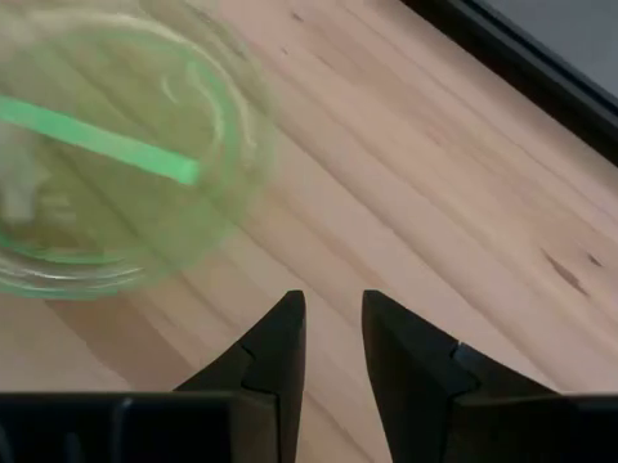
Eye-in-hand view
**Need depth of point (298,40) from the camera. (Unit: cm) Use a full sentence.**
The distance between the lens and point (298,40) is 25.3 cm.

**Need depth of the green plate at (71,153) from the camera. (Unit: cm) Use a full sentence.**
The distance between the lens and the green plate at (71,153) is 20.8 cm.

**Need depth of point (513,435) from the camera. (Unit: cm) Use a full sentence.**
The distance between the lens and point (513,435) is 4.7 cm.

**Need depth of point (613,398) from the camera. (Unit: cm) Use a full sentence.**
The distance between the lens and point (613,398) is 3.7 cm.

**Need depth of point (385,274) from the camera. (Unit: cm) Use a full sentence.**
The distance between the lens and point (385,274) is 20.6 cm.

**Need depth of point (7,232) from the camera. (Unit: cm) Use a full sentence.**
The distance between the lens and point (7,232) is 19.0 cm.

